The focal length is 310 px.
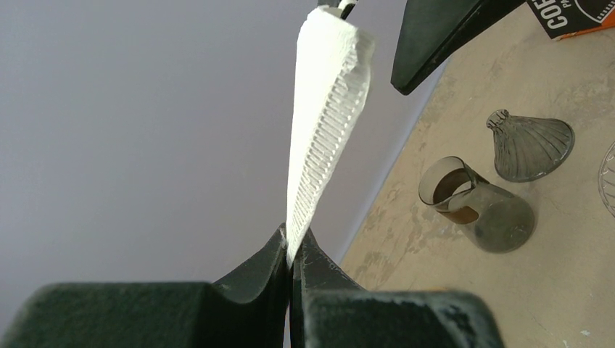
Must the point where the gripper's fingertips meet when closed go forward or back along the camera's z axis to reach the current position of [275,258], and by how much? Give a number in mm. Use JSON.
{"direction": "back", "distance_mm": 47}

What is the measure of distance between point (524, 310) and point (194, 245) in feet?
1.904

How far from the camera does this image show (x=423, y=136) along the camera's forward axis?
71.5cm

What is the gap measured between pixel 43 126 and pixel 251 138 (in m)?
0.364

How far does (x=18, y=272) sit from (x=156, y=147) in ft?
1.068

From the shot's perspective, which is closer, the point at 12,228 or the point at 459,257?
the point at 459,257

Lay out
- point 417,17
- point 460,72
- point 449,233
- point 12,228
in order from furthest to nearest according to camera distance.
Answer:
1. point 460,72
2. point 12,228
3. point 449,233
4. point 417,17

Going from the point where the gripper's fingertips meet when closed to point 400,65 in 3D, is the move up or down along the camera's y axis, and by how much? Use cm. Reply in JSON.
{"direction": "up", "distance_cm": 8.0}

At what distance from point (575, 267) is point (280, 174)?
525mm

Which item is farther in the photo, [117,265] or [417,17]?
[117,265]

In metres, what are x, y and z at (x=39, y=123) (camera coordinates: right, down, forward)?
(-0.473, -0.093, 0.534)

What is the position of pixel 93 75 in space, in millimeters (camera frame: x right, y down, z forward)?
(-391, -181, 552)

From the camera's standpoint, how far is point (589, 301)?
315mm

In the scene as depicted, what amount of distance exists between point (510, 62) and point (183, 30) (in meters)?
0.637

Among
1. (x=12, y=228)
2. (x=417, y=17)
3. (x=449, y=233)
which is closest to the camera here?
(x=417, y=17)

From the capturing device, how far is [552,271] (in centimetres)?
35.5

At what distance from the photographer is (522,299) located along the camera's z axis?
367mm

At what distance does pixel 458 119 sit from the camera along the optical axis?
0.644 m

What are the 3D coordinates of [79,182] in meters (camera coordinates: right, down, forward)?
(-0.430, 0.010, 0.570)

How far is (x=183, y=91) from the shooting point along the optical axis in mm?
613

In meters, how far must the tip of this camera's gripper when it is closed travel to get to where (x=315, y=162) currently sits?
0.072

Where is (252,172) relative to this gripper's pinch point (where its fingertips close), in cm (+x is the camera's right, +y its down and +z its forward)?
(-12.4, -3.4, 53.4)

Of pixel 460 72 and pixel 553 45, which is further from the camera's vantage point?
pixel 460 72

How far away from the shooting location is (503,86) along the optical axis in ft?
1.905

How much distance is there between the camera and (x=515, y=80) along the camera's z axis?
1.847ft

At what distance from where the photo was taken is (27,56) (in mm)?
518

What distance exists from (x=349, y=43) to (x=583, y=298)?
1.326 feet
